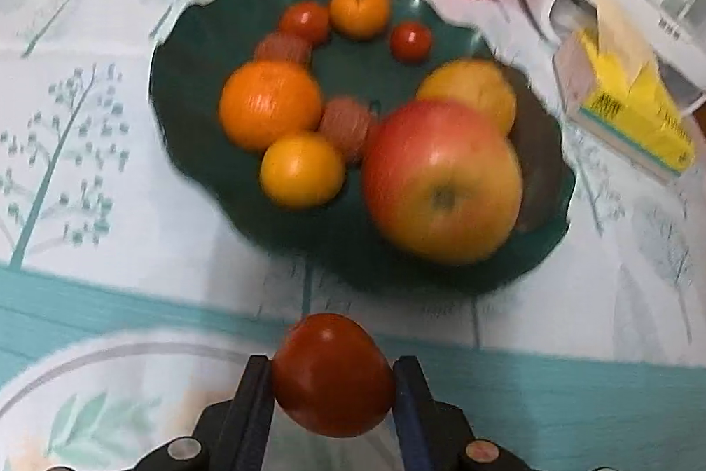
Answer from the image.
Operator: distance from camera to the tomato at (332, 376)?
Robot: Looks like 11 cm.
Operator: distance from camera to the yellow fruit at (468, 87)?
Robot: Looks like 19 cm.
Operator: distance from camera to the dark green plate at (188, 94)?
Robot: Looks like 19 cm.
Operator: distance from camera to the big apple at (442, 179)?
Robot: Looks like 15 cm.
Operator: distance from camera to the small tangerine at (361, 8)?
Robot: Looks like 24 cm.
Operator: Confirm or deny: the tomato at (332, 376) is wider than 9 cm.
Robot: no
